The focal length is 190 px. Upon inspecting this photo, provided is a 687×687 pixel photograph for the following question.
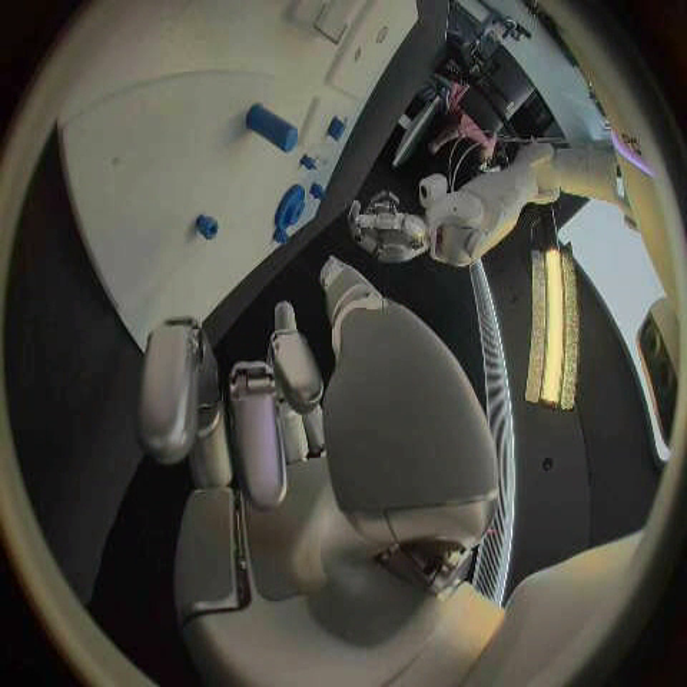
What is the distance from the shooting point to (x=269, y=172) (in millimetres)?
167

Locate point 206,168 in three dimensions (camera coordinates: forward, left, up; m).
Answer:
(0.090, 0.087, 0.093)

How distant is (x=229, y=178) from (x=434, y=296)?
1595mm

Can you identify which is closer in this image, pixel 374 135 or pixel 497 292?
pixel 374 135

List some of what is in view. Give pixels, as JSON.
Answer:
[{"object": "board", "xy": [143, 159]}, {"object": "cylinder", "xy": [269, 128]}]

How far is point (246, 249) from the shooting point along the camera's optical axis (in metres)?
0.23

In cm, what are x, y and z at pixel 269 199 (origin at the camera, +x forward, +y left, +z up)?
(20.6, 8.5, 14.2)

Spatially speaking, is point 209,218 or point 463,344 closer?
point 209,218

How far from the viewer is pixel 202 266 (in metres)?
0.15

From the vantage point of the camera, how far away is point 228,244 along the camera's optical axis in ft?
0.59

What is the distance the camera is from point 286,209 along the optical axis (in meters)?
0.25

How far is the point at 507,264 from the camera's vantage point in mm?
1620

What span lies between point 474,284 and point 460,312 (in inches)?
31.50

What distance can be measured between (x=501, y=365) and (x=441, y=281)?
2.646ft

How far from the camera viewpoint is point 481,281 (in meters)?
1.90

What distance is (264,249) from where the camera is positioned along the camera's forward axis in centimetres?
28.2

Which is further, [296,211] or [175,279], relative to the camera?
[296,211]

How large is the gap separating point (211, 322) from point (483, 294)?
2.44 metres
